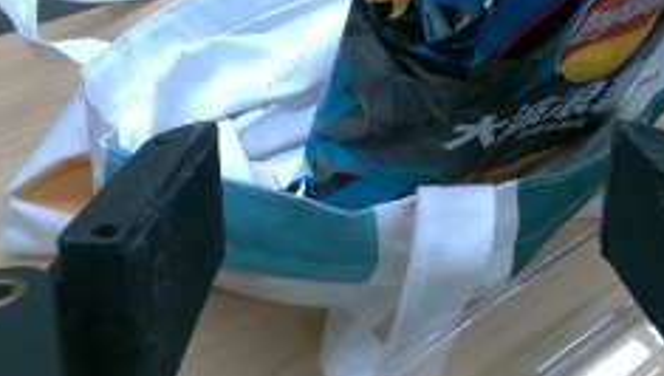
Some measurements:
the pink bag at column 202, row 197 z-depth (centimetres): Not in this picture.
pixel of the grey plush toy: Grey plush toy not found.
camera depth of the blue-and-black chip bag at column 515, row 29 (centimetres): 17.3
